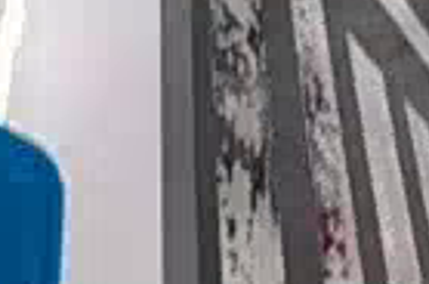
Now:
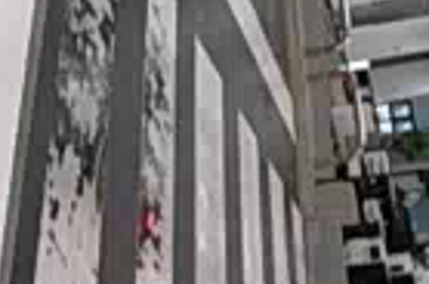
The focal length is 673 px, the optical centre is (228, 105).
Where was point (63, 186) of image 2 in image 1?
[236, 204]
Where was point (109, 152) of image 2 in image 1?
[277, 162]
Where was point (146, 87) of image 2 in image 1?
[304, 92]
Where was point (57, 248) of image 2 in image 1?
[240, 268]
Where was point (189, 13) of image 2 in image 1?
[336, 9]
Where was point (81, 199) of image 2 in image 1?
[257, 214]
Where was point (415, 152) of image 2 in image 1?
out of view
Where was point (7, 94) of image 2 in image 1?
[144, 106]
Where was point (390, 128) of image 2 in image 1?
out of view
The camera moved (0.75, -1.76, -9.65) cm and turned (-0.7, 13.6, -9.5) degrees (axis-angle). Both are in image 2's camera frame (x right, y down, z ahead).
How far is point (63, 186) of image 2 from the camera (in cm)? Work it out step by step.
Match in image 1: (236, 204)
Lens distortion: small
Without the rotation = (236, 204) rotated by (0.7, -13.6, 9.5) degrees = (58, 185)
Disparity in x = 58 − 63 = -5 px, too small to triangulate
Estimated depth ≈ 225.0 cm
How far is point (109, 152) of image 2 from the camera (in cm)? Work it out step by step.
Match in image 1: (277, 162)
Lens distortion: small
Without the rotation = (277, 162) rotated by (0.7, -13.6, 9.5) degrees = (107, 148)
Disparity in y = 148 − 152 = -4 px, too small to triangulate
Estimated depth ≈ 264.6 cm
